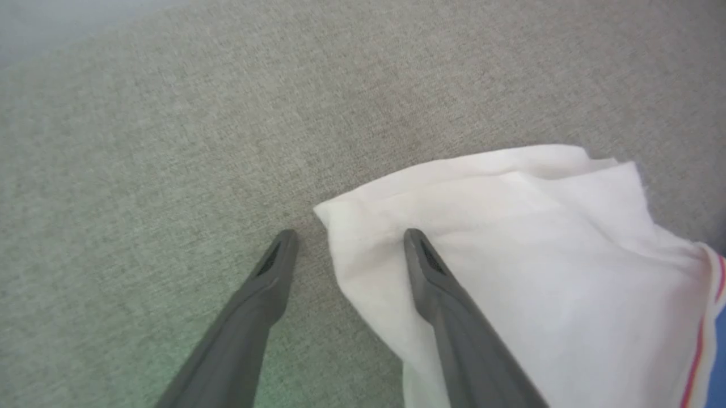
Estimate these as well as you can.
Need the closer of the spot at (169, 364) and the spot at (441, 169) to the camera.
spot at (169, 364)
Camera distance of the spot at (364, 47)? (in cm) Roughly is fine. Just the number.
13
From where this photo was taken, how far away is the spot at (573, 375)? (in cm) Roughly is fine. Just the number.
10
Need depth of the spot at (78, 146) from the camera. (in cm) Roughly is fine. Just the number.
10
Taking depth into account, what's the distance between the spot at (78, 146) and the spot at (364, 47)? (in cm) Roughly is fine. Just the number.
12
How far do you reckon the spot at (169, 364) is from the spot at (441, 169)? (in cm) Roughly is fine. Just the number.
12
Straight-line distance, the spot at (77, 146) to the spot at (458, 144)? (in cm) Roughly is fine. Just the number.
15
Along the viewing direction, how far away is the spot at (77, 146)? (in cm) Roughly is fine. Just the number.
10
